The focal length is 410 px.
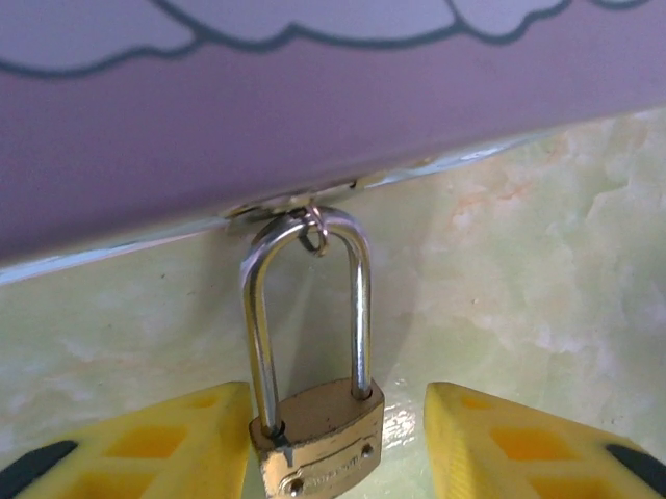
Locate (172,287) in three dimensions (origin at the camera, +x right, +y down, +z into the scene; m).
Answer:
(-0.038, 0.009, 0.096)

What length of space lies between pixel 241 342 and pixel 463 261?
2.77 inches

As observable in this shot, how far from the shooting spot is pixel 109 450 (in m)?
0.063

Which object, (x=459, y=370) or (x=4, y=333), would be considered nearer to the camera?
(x=4, y=333)

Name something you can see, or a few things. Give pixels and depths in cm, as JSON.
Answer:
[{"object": "green marbled table", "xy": [540, 261], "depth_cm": 13.7}, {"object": "padlock", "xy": [317, 442], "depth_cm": 8.4}]

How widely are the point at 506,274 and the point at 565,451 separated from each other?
0.241 feet

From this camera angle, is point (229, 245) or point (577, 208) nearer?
point (229, 245)

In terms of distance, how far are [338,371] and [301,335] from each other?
0.049ft

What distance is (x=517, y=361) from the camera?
13.2 centimetres

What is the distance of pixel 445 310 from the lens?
0.123 meters

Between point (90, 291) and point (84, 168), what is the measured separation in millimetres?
73

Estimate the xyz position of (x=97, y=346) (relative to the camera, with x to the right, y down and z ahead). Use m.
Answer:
(-0.052, 0.022, 0.090)

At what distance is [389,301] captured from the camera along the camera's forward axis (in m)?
0.117

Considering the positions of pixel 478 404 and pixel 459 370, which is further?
pixel 459 370

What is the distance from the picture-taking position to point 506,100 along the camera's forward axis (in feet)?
0.124

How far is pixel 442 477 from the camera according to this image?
8.2 centimetres

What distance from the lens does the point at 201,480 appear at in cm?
6.2

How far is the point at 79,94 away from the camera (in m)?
0.028
